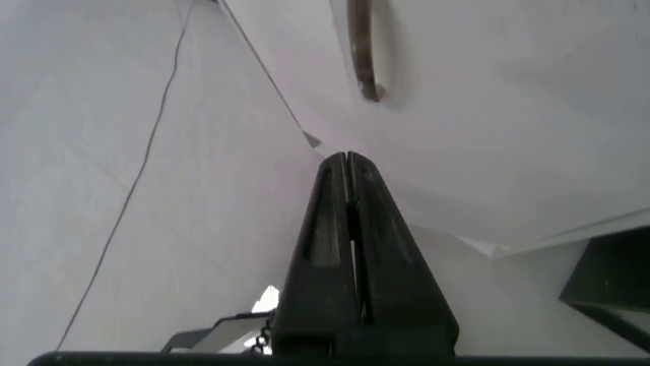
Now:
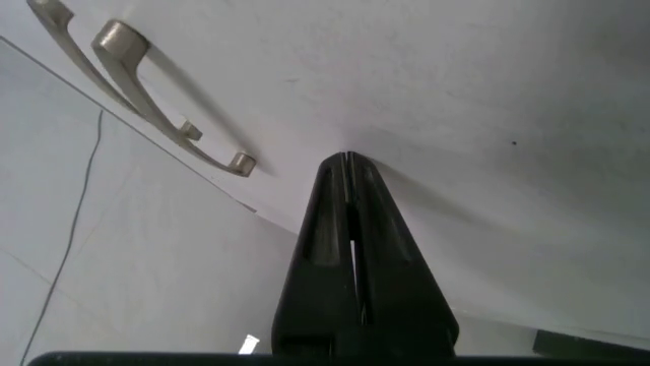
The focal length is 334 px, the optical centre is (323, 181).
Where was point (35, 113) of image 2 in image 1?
[119, 41]
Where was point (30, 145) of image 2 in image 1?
[115, 70]
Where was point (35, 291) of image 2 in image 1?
[115, 194]
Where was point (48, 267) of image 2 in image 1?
[126, 176]
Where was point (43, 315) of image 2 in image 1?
[121, 215]
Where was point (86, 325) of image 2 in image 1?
[157, 227]
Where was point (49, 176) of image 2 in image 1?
[130, 98]
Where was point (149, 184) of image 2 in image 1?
[220, 113]
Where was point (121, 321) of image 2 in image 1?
[187, 227]
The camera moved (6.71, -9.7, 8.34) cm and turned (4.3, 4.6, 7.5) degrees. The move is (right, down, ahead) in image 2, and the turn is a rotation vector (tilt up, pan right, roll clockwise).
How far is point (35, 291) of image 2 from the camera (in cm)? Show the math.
Match in image 1: (115, 194)
Lens distortion: small
Without the rotation = (115, 194) rotated by (-4.3, -4.6, -7.5) degrees = (79, 251)
Disparity in x = 79 − 35 = 44 px
Pixels from centre = 79 − 323 = -244 px
Depth = (focal length × move right − pixels from centre × move ahead) / disparity = (334 × 6.71 − (-244) × 8.34) / 44 = (2241.14 − (-2034.96)) / 44 = 4276.1 / 44 = 97.2 cm
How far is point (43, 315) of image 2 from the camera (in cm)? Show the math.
Match in image 1: (121, 215)
Lens distortion: small
Without the rotation = (121, 215) rotated by (-4.3, -4.6, -7.5) degrees = (88, 273)
Disparity in x = 88 − 43 = 45 px
Pixels from centre = 88 − 323 = -235 px
Depth = (focal length × move right − pixels from centre × move ahead) / disparity = (334 × 6.71 − (-235) × 8.34) / 45 = (2241.14 − (-1959.9)) / 45 = 4201.04 / 45 = 93.4 cm
